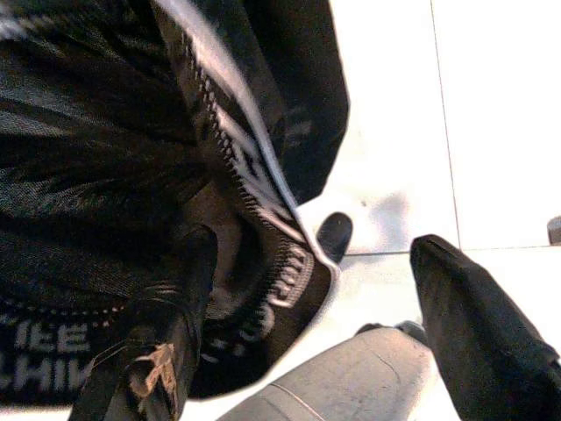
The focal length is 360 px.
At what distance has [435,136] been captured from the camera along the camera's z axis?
0.64 meters

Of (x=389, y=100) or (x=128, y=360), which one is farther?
(x=389, y=100)

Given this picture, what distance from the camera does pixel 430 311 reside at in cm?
9.3

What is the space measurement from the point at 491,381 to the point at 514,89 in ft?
2.21

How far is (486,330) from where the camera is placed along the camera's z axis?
0.07 m

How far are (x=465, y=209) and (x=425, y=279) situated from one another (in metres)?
0.57

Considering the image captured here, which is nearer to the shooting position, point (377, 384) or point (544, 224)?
point (377, 384)

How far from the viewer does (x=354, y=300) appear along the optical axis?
2.123 feet

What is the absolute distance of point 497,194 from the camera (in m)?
0.59

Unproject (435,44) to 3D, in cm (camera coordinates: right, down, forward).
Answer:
(28.0, -29.1, 63.9)

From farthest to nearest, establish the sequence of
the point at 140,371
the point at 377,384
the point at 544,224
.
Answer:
the point at 544,224 → the point at 377,384 → the point at 140,371

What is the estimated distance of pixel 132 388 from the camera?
0.06 m

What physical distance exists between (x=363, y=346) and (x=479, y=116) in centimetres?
55.0

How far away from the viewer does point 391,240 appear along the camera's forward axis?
0.64m

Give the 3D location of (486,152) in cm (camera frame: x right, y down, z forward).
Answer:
(35.1, -9.1, 60.5)

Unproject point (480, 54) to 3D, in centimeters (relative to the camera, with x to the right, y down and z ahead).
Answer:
(33.9, -25.5, 59.9)

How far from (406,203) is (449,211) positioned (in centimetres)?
7.2

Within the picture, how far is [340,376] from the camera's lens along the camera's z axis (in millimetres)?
202

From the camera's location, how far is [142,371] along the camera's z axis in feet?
0.20

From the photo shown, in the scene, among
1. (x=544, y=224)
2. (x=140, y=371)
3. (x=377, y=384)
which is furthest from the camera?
(x=544, y=224)

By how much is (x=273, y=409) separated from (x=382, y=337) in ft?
0.33

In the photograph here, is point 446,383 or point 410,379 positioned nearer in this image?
point 446,383
